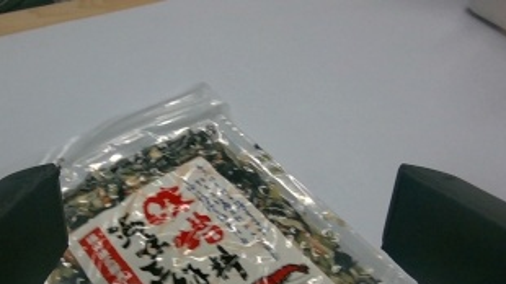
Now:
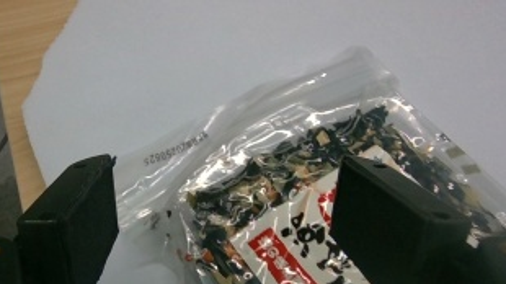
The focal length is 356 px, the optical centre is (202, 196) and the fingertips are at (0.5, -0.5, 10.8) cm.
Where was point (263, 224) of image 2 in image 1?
[93, 225]
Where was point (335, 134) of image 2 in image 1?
[166, 150]
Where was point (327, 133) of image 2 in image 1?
[159, 149]
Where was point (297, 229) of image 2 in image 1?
[123, 226]
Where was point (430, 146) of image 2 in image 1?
[245, 154]
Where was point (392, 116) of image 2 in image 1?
[217, 134]
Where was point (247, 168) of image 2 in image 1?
[85, 181]
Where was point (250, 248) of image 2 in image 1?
[79, 245]
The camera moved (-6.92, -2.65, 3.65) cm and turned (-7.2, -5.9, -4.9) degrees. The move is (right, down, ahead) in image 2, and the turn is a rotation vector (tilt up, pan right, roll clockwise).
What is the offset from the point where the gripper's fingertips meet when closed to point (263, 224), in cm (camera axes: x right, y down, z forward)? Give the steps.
In image 1: (93, 225)
Lens distortion: small
Without the rotation = (93, 225) rotated by (7.2, 5.9, 4.9) degrees = (132, 172)
Shift in x = 132 − 263 = -131 px
Pixels from centre = 132 − 202 = -70 px
Depth = (focal length × move right − pixels from centre × move ahead) ÷ shift = (356 × (-6.92) − (-70) × 3.65) ÷ (-131) = (-2463.52 − (-255.5)) ÷ (-131) = -2208.02 ÷ (-131) = 16.9 cm
Right of the camera = (x − centre x) × depth ÷ focal length = (263 − 202) × 16.9 ÷ 356 = 2.9 cm
Down from the camera = (y − centre y) × depth ÷ focal length = (224 − 196) × 16.9 ÷ 356 = 1.3 cm
Offset = (right, down, depth) − fingertips = (2.9, 1.3, 16.9) − (0.5, -0.5, 10.8) = (2.4, 1.8, 6.1) cm
Would closing now pinch that exact spot? no
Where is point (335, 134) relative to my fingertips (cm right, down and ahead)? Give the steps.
In image 1: (166, 150)
Lens distortion: small
Without the rotation = (166, 150) rotated by (7.2, 5.9, 4.9) degrees = (208, 102)
Shift in x = 208 − 335 = -127 px
Pixels from centre = 208 − 202 = 6 px
Depth = (focal length × move right − pixels from centre × move ahead) ÷ shift = (356 × (-6.92) − 6 × 3.65) ÷ (-127) = (-2463.52 − 21.9) ÷ (-127) = -2485.42 ÷ (-127) = 19.6 cm
Right of the camera = (x − centre x) × depth ÷ focal length = (335 − 202) × 19.6 ÷ 356 = 7.3 cm
Down from the camera = (y − centre y) × depth ÷ focal length = (134 − 196) × 19.6 ÷ 356 = -3.4 cm
Offset = (right, down, depth) − fingertips = (7.3, -3.4, 19.6) − (0.5, -0.5, 10.8) = (6.8, -2.9, 8.8) cm
Would closing now pinch that exact spot? no
